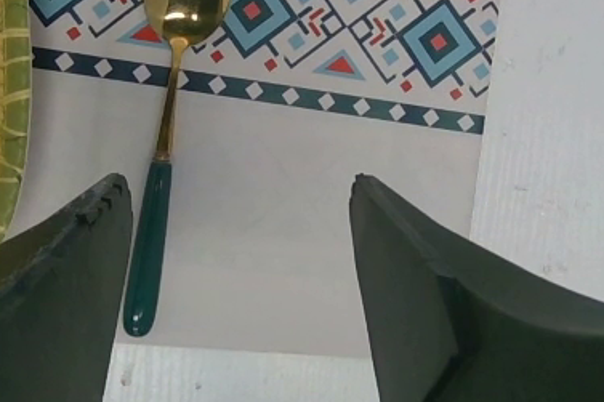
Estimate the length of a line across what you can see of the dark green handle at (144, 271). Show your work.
Physical span: about 8.3 cm
Edge pixels: (136, 334), (159, 163)
Span in pixels = sqrt((159 - 136)^2 + (334 - 163)^2) = 173 px
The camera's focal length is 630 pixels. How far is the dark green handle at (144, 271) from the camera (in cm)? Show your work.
Distance from the camera = focal length * physical span / span in pixels = 630 * 8.3 / 173 = 30.2 cm
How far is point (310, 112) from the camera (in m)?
0.312
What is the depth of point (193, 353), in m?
0.310
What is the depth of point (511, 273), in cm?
8.8
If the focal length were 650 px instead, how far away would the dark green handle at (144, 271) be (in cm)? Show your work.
Distance from the camera = focal length * physical span / span in pixels = 650 * 8.3 / 173 = 31.2 cm
